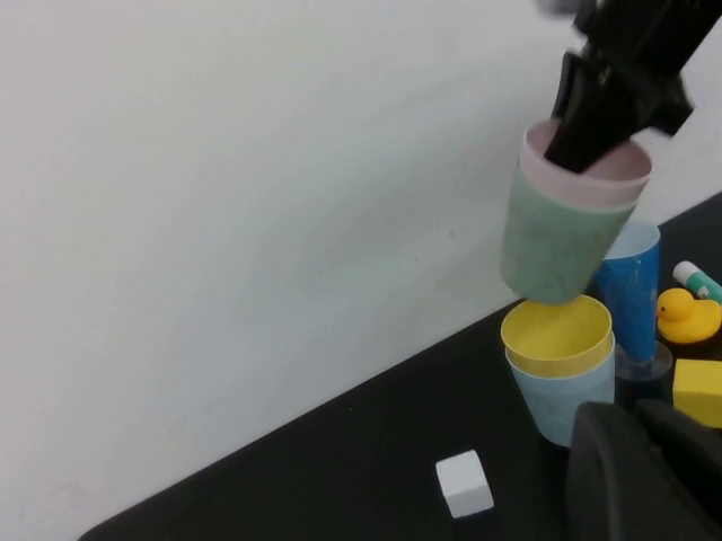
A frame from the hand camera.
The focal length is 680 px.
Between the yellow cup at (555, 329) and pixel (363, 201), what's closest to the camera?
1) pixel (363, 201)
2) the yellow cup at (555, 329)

2

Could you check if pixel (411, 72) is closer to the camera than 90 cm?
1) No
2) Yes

2

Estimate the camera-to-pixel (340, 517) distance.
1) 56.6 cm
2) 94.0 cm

1

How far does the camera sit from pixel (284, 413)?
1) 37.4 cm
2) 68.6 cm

2

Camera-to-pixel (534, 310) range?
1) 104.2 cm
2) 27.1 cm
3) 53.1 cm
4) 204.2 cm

3

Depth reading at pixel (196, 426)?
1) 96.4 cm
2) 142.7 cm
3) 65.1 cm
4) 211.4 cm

3

